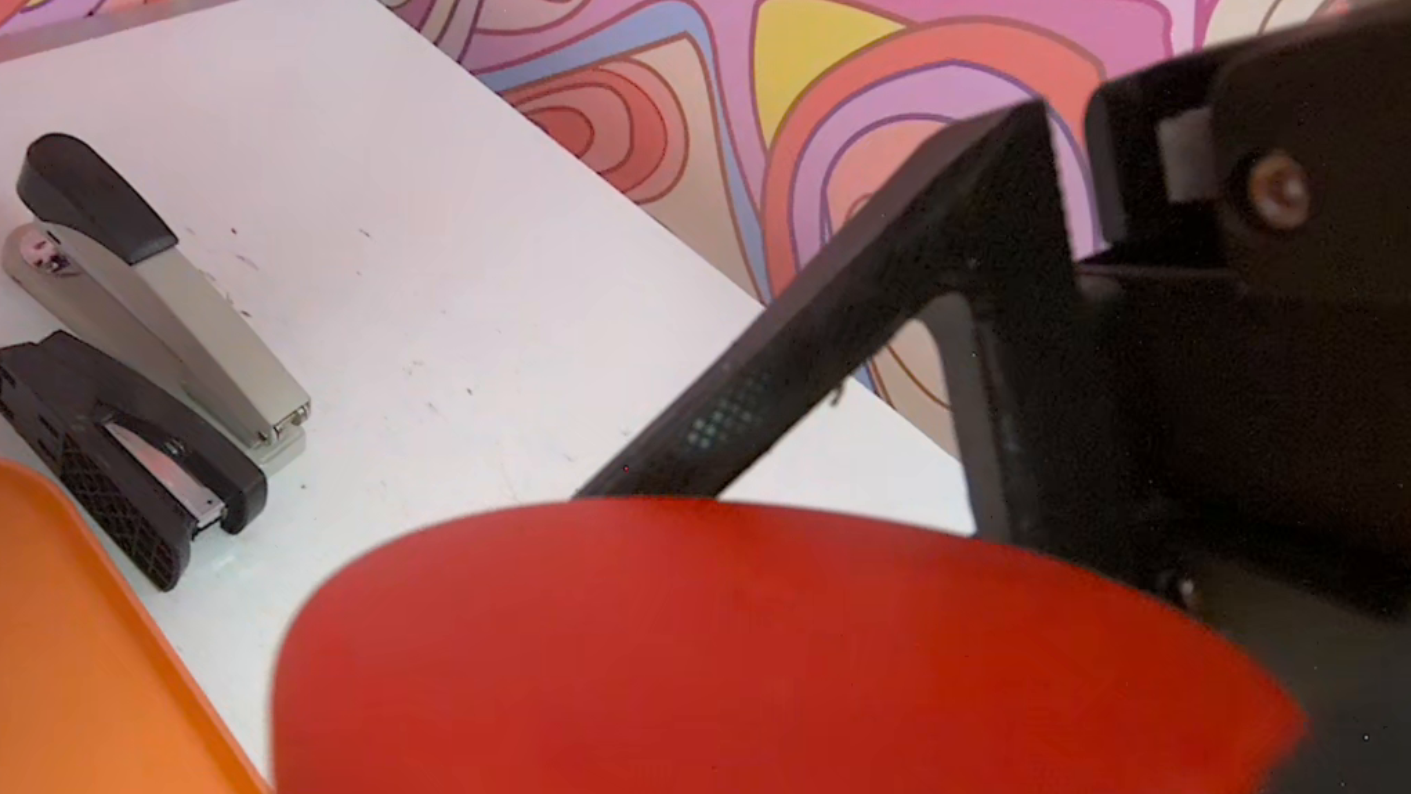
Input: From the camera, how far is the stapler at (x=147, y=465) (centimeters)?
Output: 35.3 cm
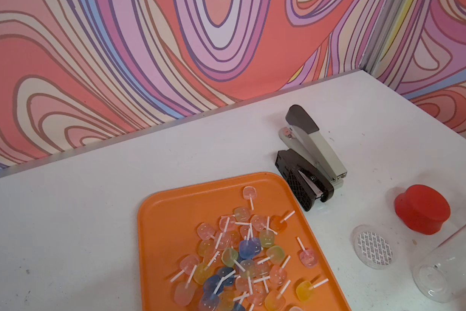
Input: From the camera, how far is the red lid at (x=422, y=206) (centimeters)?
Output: 37.8 cm
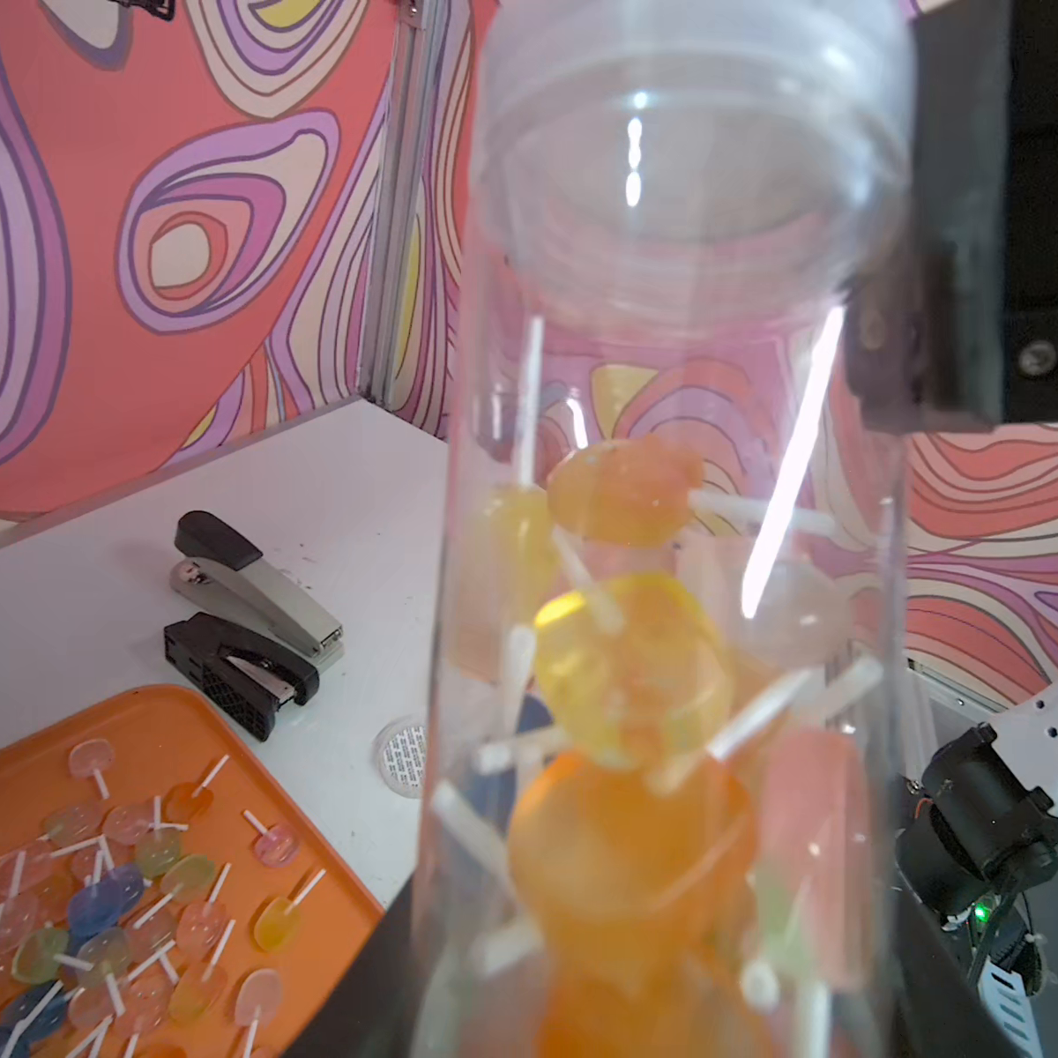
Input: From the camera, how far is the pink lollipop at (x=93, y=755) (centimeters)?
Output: 36.0 cm
